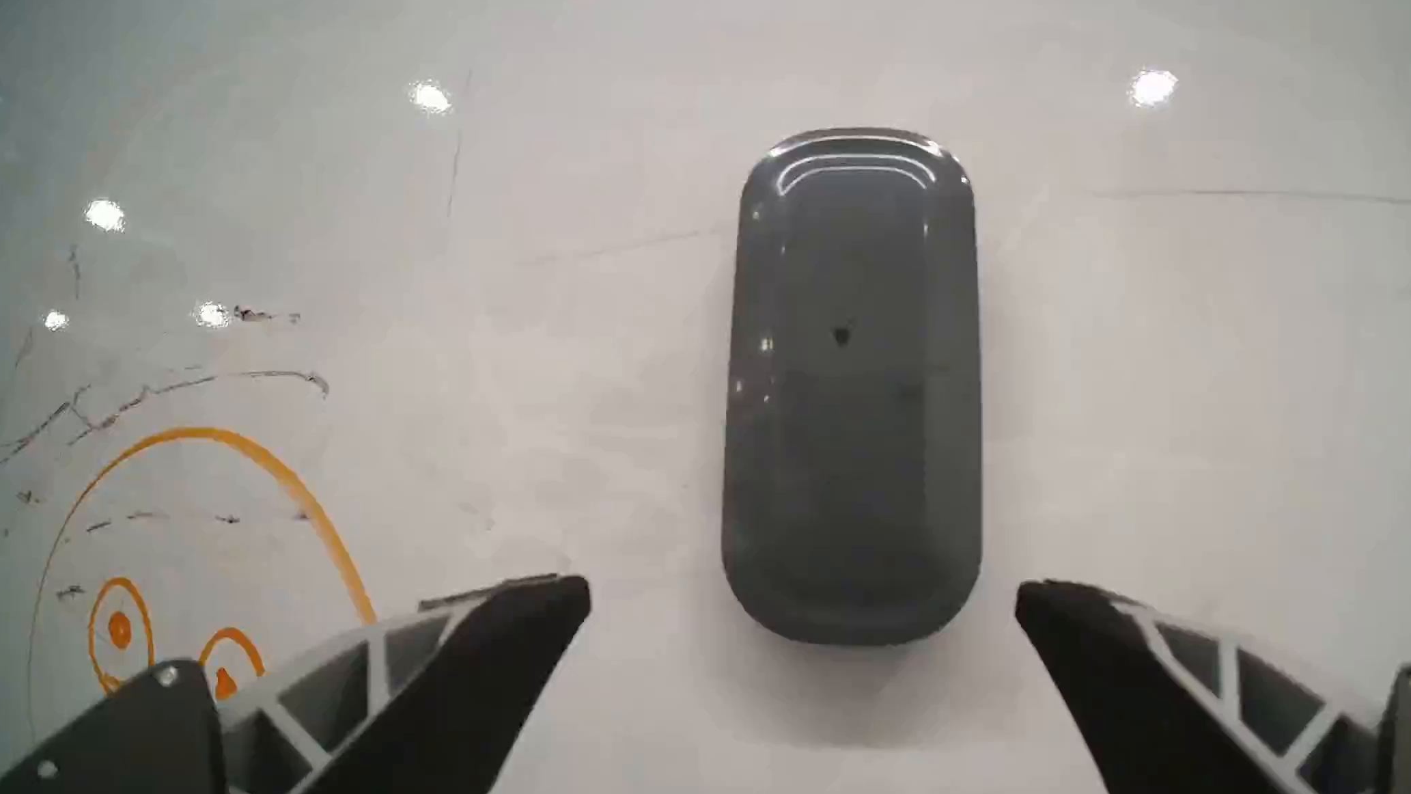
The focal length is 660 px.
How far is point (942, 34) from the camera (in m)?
0.196
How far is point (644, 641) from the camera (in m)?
0.168
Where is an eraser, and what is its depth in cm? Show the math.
Location: (850, 389)
Opposite edges: (851, 129), (851, 645)
Size in the image = 645 - 129 = 516 px
Physical size ≈ 12.5 cm
Distance from the camera = focal length · physical size / size in the image = 660 · 12.5 / 516 = 16.0 cm
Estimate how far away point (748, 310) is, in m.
0.159
